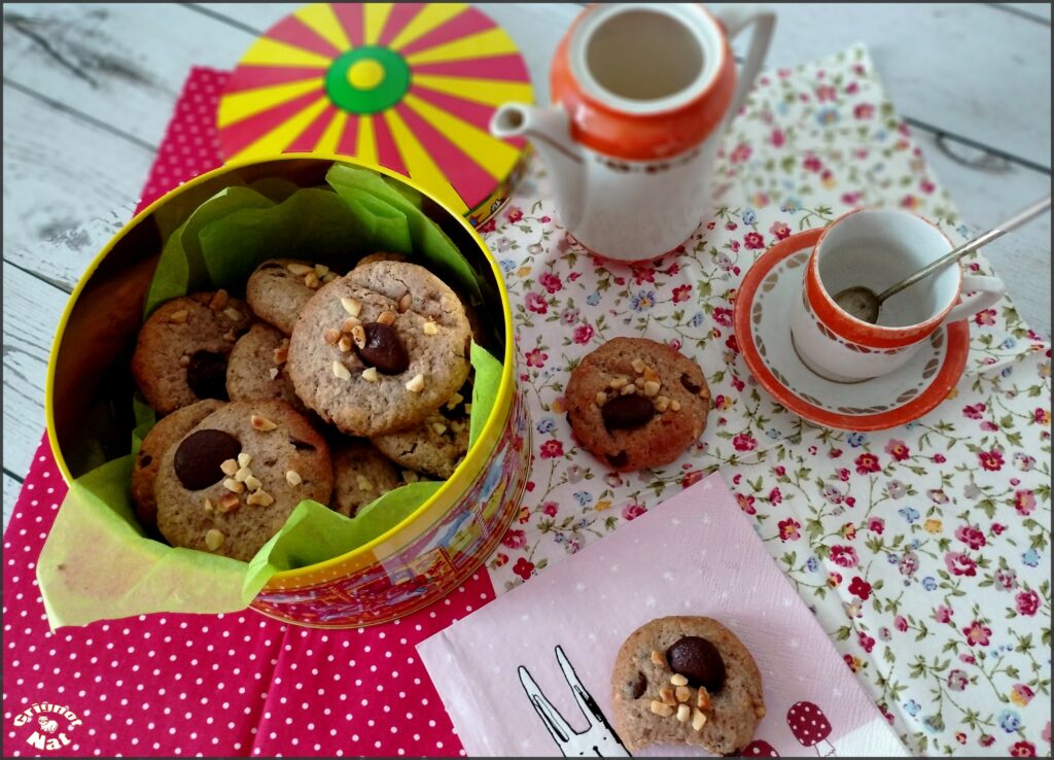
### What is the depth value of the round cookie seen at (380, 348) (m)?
0.495 m.

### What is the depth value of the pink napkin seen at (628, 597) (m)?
0.539 m.

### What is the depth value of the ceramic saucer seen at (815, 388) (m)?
0.563 m.

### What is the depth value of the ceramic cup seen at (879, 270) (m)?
0.554 m.

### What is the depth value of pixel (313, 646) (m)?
0.546 m.

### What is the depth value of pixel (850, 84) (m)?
0.695 m.

